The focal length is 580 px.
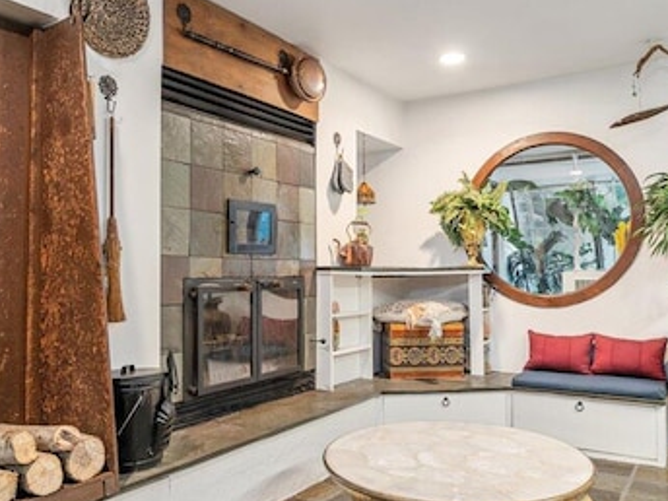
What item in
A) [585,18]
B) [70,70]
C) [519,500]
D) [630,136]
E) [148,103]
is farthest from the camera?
[630,136]

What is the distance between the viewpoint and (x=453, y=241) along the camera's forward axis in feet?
15.2

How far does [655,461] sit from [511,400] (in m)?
0.90

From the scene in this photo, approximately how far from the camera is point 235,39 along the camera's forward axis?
340 centimetres

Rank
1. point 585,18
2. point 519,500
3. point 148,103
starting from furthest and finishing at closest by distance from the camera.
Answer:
point 585,18 > point 148,103 > point 519,500

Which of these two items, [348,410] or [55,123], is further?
[348,410]

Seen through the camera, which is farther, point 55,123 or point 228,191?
point 228,191

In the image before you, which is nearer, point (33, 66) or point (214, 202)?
point (33, 66)

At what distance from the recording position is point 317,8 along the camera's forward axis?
3.32 metres

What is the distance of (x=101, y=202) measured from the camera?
8.52ft

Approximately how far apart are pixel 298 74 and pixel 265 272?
1.29m

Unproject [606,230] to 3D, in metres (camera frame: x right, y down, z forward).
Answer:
(2.00, -0.14, 4.30)

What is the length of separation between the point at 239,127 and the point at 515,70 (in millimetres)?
2168

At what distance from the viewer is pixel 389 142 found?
4.94m

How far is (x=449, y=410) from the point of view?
3941 mm

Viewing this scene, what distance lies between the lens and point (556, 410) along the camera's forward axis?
381 cm

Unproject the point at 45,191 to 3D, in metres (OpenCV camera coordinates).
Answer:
(-1.19, -0.24, 2.39)

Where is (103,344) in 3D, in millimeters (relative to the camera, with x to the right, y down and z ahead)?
(-862, 355, 2139)

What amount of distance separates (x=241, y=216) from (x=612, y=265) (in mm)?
2716

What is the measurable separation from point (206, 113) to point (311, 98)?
37.1 inches

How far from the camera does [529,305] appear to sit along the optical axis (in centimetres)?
451

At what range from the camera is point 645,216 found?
4047 millimetres

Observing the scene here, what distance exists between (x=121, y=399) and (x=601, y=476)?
273 cm
